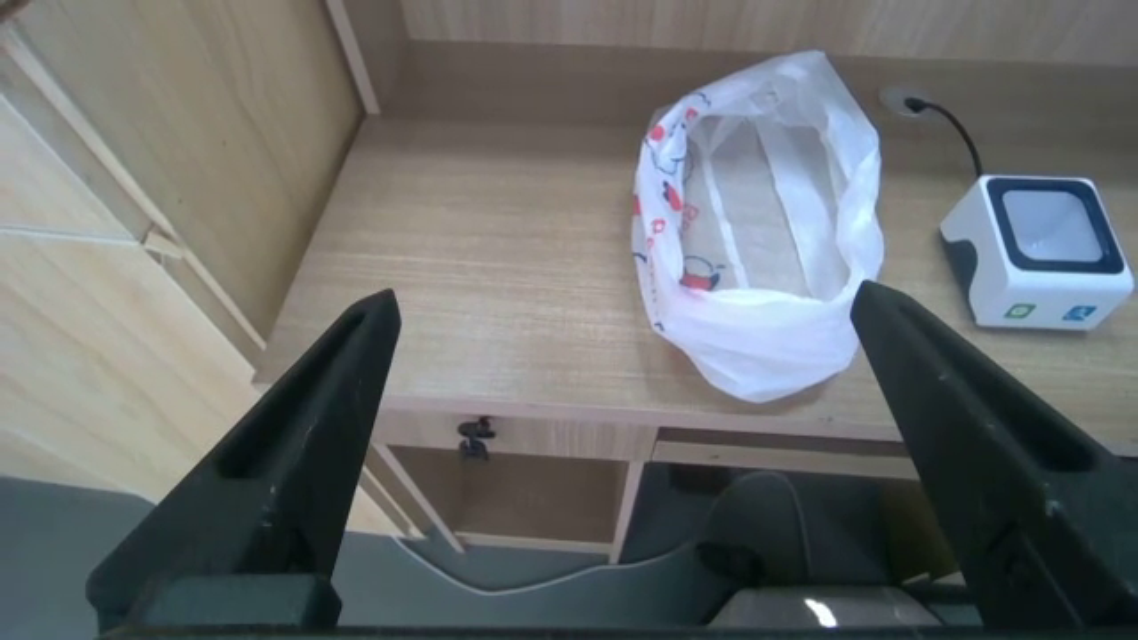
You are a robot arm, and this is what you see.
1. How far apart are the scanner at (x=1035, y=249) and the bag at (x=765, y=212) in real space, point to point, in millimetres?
208 millimetres
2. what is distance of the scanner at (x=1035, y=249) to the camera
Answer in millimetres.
448 millimetres
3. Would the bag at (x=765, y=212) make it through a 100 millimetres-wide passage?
no
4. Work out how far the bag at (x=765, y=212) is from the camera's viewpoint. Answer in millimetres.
543 millimetres
